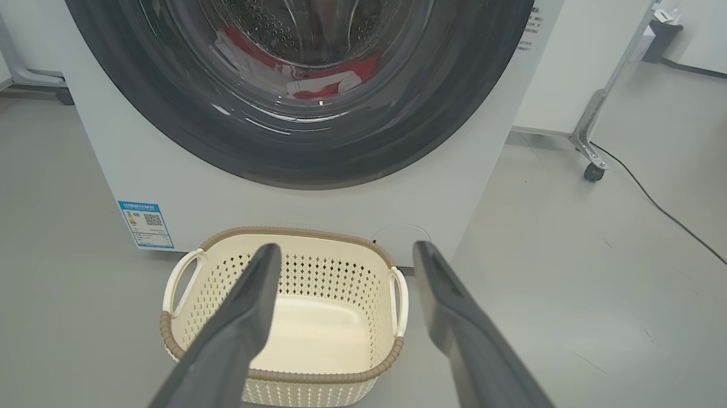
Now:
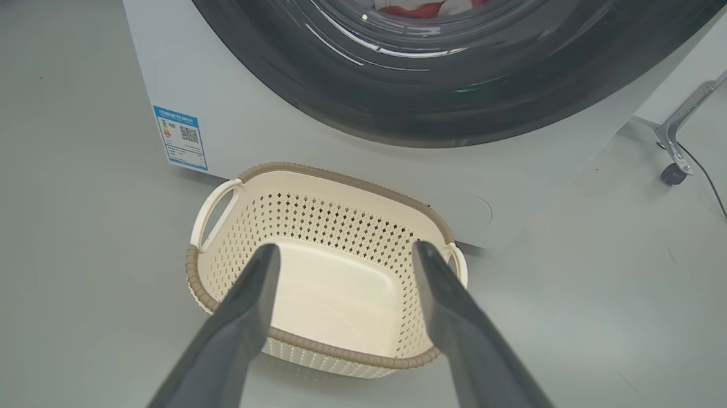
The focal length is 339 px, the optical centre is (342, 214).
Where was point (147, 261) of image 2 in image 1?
[126, 340]
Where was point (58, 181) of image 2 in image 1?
[34, 282]
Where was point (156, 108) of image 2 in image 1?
[120, 202]
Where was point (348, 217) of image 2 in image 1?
[305, 264]
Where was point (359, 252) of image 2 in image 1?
[322, 294]
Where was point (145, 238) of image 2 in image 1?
[121, 319]
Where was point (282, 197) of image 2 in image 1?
[243, 258]
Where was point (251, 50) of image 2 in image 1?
[193, 140]
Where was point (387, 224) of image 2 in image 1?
[340, 263]
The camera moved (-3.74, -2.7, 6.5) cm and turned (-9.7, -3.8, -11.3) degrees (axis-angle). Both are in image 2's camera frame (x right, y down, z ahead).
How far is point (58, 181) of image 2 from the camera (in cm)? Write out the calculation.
In image 1: (34, 282)
Lens distortion: too large to triangulate
Estimated depth ≈ 45.5 cm
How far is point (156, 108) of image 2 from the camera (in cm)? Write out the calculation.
In image 1: (120, 202)
Lens distortion: small
Corrected for the turn = (120, 202) rotated by (9.7, 3.8, 11.3) degrees = (157, 104)
Disparity in y = 104 - 108 = -4 px, too small to triangulate
Estimated depth ≈ 46.5 cm
